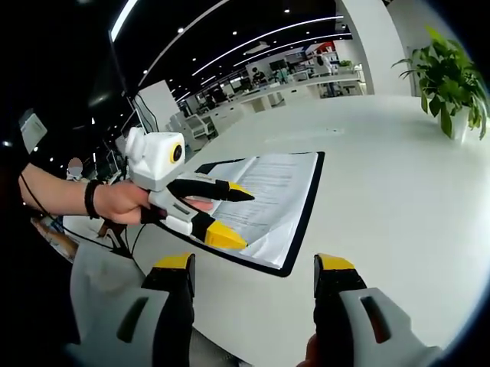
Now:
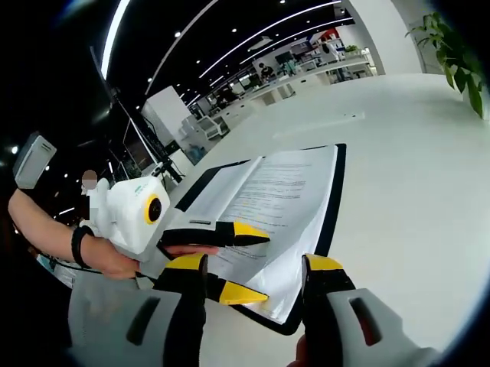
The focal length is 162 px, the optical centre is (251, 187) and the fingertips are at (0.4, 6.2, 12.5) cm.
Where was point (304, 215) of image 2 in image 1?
[290, 199]
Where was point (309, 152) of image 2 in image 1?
[295, 156]
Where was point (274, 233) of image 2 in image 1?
[267, 208]
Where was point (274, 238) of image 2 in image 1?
[266, 212]
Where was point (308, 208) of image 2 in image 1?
[293, 196]
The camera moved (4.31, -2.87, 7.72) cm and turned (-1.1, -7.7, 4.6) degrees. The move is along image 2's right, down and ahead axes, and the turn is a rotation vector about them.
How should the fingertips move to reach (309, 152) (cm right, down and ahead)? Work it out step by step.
Same point in image 1: (295, 156)
Lens distortion: small
Corrected for the turn = (295, 156) rotated by (1.1, 7.7, -4.6) degrees = (317, 147)
Disparity in x = 317 - 309 = 8 px, too small to triangulate
Depth by eye ~ 30.4 cm
Right of the camera ~ 11.7 cm
Down from the camera ~ -6.9 cm
Offset = (right, down, depth) - fingertips = (11.7, -6.9, 30.4) - (0.4, 6.2, 12.5) = (11.3, -13.1, 17.9) cm
Between the fingers? no
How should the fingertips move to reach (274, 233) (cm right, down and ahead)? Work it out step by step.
Same point in image 1: (267, 208)
Lens distortion: too large to triangulate
Depth by eye ~ 20.0 cm
Right of the camera ~ 3.0 cm
Down from the camera ~ 6.0 cm
Offset = (right, down, depth) - fingertips = (3.0, 6.0, 20.0) - (0.4, 6.2, 12.5) = (2.6, -0.2, 7.5) cm
Between the fingers? no
